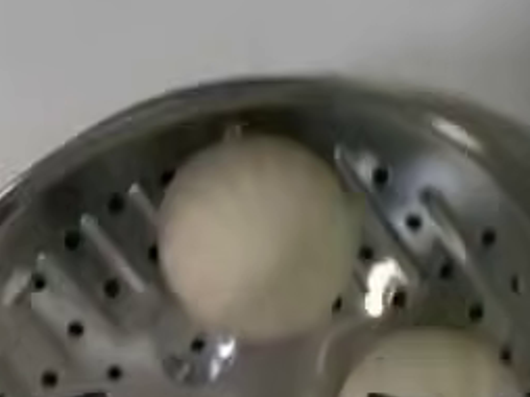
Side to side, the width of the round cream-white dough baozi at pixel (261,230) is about 72 mm.
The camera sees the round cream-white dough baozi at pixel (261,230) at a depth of 236 mm.
